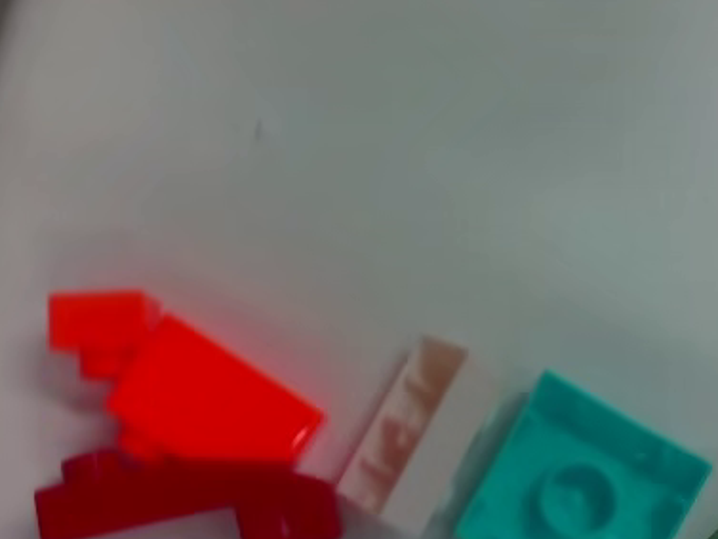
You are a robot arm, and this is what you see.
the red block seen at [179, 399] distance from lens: 19.0 cm
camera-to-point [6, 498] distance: 20.2 cm
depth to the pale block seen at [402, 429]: 19.5 cm
